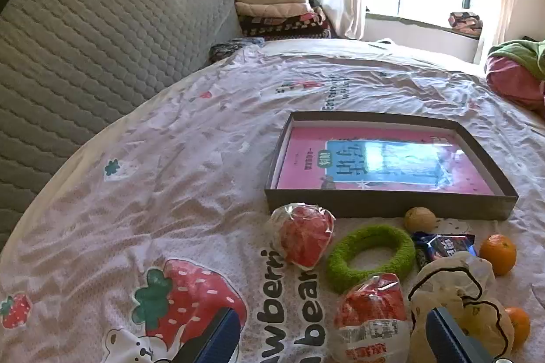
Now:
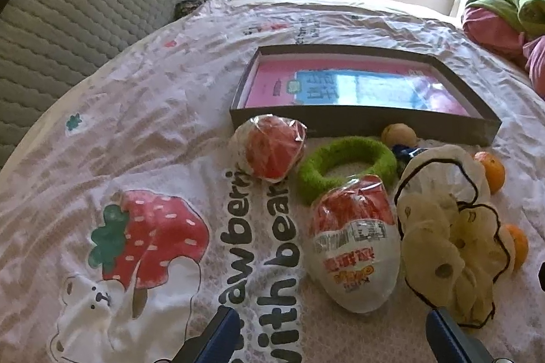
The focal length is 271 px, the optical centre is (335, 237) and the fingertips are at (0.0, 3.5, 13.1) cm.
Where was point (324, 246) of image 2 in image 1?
[346, 339]
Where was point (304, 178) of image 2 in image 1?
[332, 268]
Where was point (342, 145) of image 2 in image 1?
[367, 233]
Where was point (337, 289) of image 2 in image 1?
out of view
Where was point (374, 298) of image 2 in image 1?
out of view
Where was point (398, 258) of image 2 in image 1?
[407, 350]
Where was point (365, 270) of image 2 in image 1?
[378, 361]
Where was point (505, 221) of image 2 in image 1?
[510, 304]
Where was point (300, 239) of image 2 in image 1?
[326, 321]
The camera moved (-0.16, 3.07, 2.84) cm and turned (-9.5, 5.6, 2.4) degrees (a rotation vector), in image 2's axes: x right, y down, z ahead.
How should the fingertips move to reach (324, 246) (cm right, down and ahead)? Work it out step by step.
In image 1: (346, 339)
Lens distortion: too large to triangulate
Depth by eye ≈ 13.9 cm
Right of the camera = (x - centre x) · depth / focal length = (324 - 335) · 13.9 / 271 = -0.6 cm
Down from the camera = (y - centre y) · depth / focal length = (246 - 237) · 13.9 / 271 = 0.5 cm
Offset = (right, down, depth) - fingertips = (-0.6, 0.5, 13.9) - (0.0, 3.5, 13.1) = (-0.6, -3.0, 0.8) cm
Between the fingers? no
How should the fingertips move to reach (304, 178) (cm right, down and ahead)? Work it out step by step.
In image 1: (332, 268)
Lens distortion: small
Without the rotation = (332, 268) rotated by (9.5, -5.6, -2.4) degrees = (306, 224)
Disparity in y = 224 - 178 = 46 px
Pixels from centre = 224 - 237 = -13 px
Depth = (focal length · move down - pixels from centre · move ahead) / disparity = (271 · 3.07 - (-13) · 2.84) / 46 = (831.97 - (-36.92)) / 46 = 868.89 / 46 = 18.9 cm
Right of the camera = (x - centre x) · depth / focal length = (304 - 335) · 18.9 / 271 = -2.2 cm
Down from the camera = (y - centre y) · depth / focal length = (178 - 237) · 18.9 / 271 = -4.1 cm
Offset = (right, down, depth) - fingertips = (-2.2, -4.1, 18.9) - (0.0, 3.5, 13.1) = (-2.2, -7.6, 5.8) cm
Between the fingers? no
